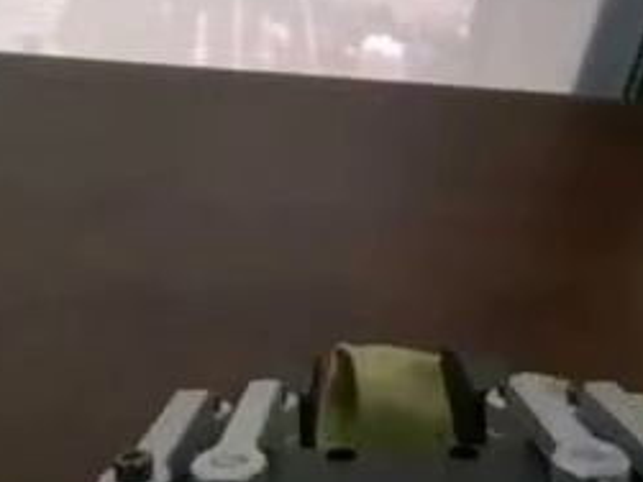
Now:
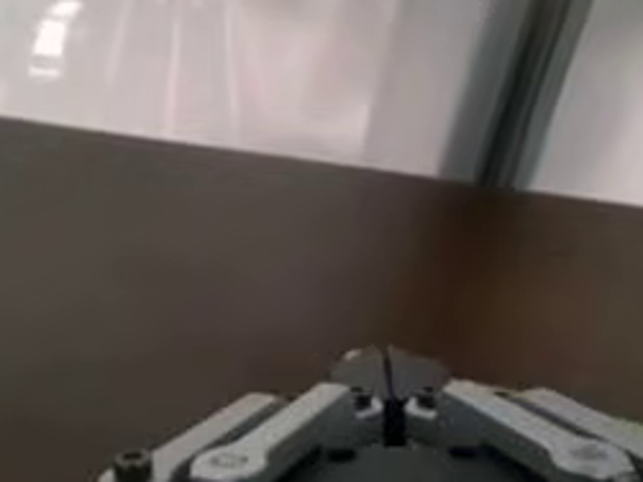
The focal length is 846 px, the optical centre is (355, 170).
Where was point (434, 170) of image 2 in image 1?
[576, 73]
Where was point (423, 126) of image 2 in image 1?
[563, 16]
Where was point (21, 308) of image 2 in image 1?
out of view
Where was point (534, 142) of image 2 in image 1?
out of view
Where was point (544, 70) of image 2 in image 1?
out of view
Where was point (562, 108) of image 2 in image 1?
out of view
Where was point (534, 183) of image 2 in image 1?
out of view
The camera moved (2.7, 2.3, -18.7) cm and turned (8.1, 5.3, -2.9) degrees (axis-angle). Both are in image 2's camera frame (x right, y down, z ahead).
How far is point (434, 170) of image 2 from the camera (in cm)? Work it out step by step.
Same point in image 1: (576, 73)
Lens distortion: small
Without the rotation = (576, 73) rotated by (-8.1, -5.3, 2.9) degrees = (495, 203)
Disparity in x = 495 - 434 = 61 px
Pixels from centre = 495 - 355 = 140 px
Depth = (focal length · move right - pixels from centre · move ahead) / disparity = (846 · 2.7 - 140 · (-18.7)) / 61 = (2284.2 - (-2618)) / 61 = 4902.2 / 61 = 80.4 cm
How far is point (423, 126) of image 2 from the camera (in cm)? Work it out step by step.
Same point in image 1: (563, 16)
Lens distortion: small
Without the rotation = (563, 16) rotated by (-8.1, -5.3, 2.9) degrees = (483, 147)
Disparity in x = 483 - 423 = 60 px
Pixels from centre = 483 - 355 = 128 px
Depth = (focal length · move right - pixels from centre · move ahead) / disparity = (846 · 2.7 - 128 · (-18.7)) / 60 = (2284.2 - (-2393.6)) / 60 = 4677.8 / 60 = 78.0 cm
